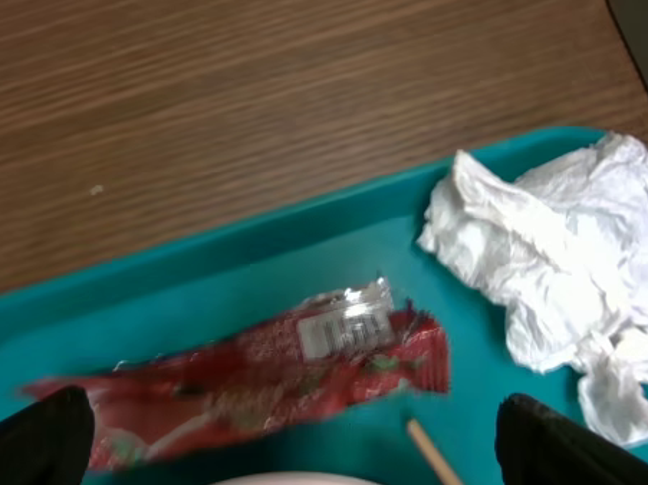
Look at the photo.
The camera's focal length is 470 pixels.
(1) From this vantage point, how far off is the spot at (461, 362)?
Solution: 181 millimetres
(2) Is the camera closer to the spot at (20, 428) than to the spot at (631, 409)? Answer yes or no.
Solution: Yes
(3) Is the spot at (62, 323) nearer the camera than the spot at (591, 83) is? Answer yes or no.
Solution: Yes
